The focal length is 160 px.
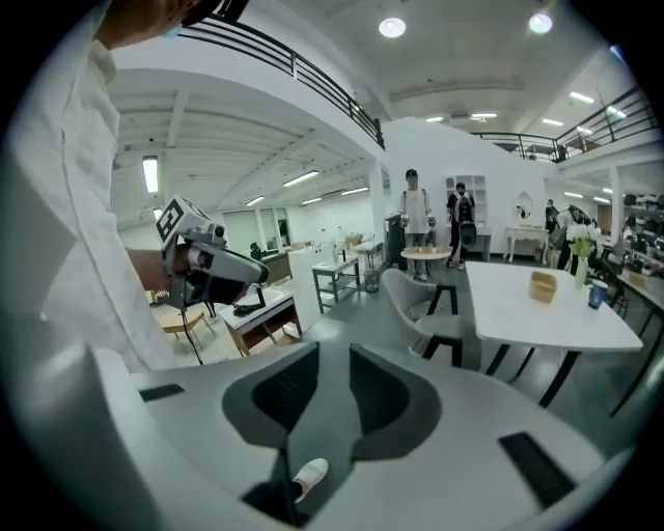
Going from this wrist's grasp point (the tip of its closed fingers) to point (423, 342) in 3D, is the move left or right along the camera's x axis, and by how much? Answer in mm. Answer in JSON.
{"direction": "right", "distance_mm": 358}

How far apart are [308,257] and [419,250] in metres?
3.573

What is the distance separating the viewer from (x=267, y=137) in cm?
192.2

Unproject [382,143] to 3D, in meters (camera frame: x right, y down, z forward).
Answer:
(1.204, -3.155, 3.340)

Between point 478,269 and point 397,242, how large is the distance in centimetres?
220.9

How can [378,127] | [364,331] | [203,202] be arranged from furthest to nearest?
1. [203,202]
2. [378,127]
3. [364,331]

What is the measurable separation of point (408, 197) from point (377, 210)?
104.1 cm

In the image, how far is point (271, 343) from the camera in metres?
1.760

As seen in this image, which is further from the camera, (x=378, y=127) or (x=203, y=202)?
(x=203, y=202)

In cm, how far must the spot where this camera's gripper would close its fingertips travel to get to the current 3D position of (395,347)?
130.8

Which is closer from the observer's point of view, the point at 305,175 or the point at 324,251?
the point at 305,175

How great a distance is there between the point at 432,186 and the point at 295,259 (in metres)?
3.969

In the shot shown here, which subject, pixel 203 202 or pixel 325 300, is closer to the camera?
pixel 325 300

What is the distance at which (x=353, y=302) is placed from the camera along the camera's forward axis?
1.994 m

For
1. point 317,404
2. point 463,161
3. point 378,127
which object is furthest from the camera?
point 378,127

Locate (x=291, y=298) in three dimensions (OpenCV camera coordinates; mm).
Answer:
(-411, 297, 1407)

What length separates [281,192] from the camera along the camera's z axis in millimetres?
5004

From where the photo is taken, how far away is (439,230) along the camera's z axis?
318.2 cm

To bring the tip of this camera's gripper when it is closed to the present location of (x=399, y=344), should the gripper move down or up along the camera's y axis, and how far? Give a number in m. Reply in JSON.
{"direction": "down", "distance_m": 0.601}

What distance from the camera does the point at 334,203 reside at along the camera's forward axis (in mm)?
5602

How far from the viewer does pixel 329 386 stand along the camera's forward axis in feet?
3.017

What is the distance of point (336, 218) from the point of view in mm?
5717

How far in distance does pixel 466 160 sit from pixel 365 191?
3.337 m

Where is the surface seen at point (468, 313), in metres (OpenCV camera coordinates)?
(1.403, 0.502, 1.326)

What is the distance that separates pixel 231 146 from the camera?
1.871m

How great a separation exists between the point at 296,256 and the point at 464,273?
13.061 feet

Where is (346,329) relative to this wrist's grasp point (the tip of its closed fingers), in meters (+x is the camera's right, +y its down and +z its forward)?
(0.113, 0.576, 1.391)
